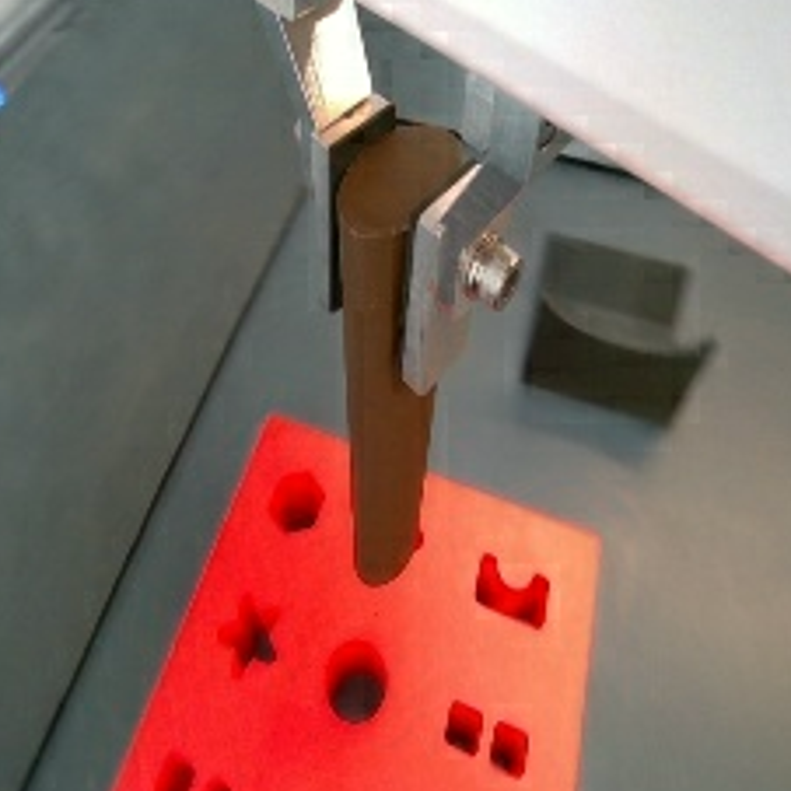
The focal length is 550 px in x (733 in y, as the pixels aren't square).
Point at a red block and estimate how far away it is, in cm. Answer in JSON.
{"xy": [477, 659], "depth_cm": 31.2}
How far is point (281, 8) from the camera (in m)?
0.109
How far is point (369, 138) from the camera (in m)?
0.130
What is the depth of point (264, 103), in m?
0.534
